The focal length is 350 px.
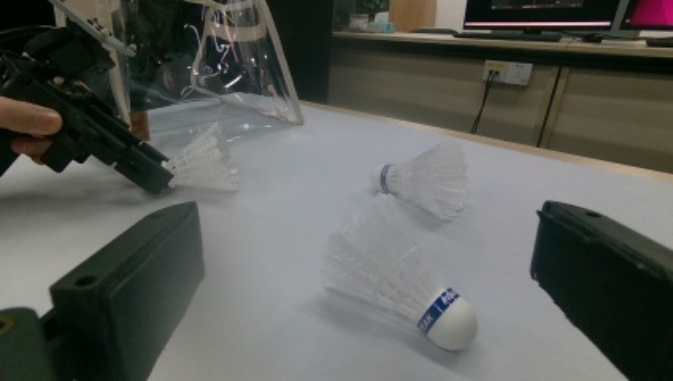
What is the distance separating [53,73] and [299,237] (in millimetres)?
226

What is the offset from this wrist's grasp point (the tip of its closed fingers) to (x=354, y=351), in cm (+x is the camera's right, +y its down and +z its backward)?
(0.0, 7.2, -5.4)

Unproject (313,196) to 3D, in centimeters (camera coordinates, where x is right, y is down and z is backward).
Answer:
(-2.0, 0.5, -31.0)

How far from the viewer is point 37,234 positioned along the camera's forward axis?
0.830 feet

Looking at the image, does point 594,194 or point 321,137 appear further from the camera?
point 321,137

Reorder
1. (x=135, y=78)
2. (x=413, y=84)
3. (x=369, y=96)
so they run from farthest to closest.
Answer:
1. (x=369, y=96)
2. (x=413, y=84)
3. (x=135, y=78)

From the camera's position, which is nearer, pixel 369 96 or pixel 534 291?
pixel 534 291

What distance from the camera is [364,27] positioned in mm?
1689

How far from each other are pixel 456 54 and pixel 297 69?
609 millimetres

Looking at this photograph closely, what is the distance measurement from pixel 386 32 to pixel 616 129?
1.01 metres

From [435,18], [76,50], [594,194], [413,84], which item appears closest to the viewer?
[76,50]

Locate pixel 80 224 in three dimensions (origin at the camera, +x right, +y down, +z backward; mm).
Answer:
(-198, 27, -264)

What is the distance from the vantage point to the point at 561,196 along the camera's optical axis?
0.31 metres

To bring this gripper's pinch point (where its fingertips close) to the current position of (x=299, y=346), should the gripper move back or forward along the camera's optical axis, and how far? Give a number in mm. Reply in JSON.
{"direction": "forward", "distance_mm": 56}

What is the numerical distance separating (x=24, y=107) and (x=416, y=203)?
0.971 feet

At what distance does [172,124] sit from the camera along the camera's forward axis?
0.40m

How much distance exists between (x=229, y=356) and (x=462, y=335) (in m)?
0.11

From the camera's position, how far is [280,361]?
161 millimetres

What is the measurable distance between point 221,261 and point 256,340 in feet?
0.23

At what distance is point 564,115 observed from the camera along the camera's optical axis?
1149mm

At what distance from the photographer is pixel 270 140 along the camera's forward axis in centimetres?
44.3

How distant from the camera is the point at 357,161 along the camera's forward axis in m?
0.38

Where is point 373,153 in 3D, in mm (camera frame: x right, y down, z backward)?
(44, -43, -405)

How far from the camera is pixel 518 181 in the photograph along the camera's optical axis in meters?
0.34

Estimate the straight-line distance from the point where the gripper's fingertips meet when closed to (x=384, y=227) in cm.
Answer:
7.5

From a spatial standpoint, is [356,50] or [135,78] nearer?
[135,78]

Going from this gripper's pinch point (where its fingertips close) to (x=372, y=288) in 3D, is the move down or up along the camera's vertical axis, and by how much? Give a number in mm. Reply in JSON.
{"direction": "down", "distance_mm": 47}
